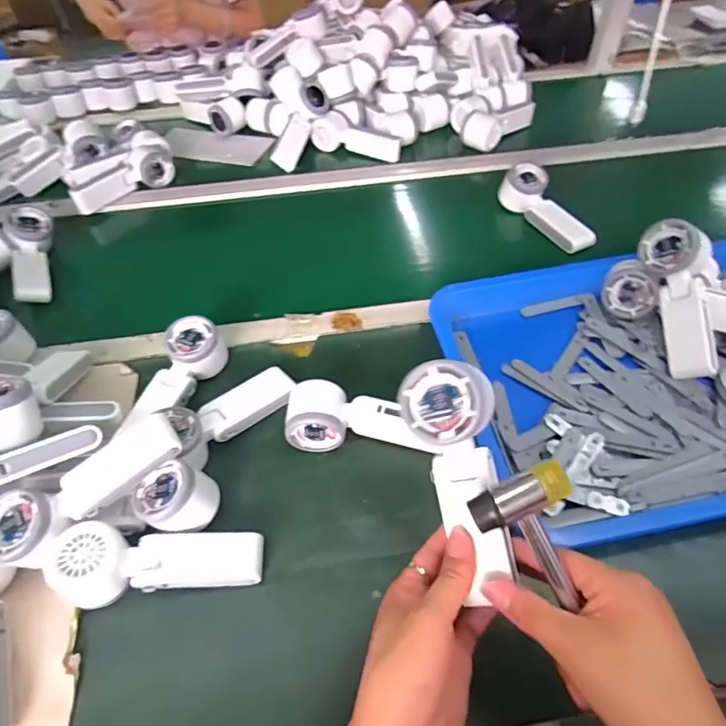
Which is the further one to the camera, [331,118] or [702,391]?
[331,118]

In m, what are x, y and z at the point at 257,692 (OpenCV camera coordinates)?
(-0.083, 0.259, 0.394)

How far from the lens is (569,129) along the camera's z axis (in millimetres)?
1290

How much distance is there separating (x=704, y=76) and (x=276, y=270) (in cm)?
115.0

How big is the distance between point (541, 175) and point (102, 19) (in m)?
1.273

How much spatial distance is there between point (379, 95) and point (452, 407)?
89.5cm

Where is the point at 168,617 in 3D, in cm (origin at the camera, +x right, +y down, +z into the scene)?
(-16.1, 21.1, 41.5)

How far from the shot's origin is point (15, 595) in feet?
1.452

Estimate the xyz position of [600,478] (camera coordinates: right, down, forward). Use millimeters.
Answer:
(221, 108, 467)

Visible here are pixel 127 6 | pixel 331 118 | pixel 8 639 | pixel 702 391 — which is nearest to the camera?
pixel 8 639

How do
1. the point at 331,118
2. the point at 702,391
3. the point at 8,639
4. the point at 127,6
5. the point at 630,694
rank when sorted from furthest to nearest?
1. the point at 127,6
2. the point at 331,118
3. the point at 702,391
4. the point at 8,639
5. the point at 630,694

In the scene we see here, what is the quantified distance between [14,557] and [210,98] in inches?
37.02

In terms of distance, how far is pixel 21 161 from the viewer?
2.981 ft

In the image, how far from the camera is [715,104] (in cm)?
125.6

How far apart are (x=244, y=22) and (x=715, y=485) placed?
1.565 m

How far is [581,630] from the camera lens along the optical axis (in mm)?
287

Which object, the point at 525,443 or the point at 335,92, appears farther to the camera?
the point at 335,92

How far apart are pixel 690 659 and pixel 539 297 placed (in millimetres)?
440

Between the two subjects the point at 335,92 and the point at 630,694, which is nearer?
the point at 630,694

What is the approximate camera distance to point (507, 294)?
0.628 meters

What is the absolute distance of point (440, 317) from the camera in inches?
22.85

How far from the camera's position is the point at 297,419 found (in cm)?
48.7

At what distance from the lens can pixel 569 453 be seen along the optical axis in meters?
0.477
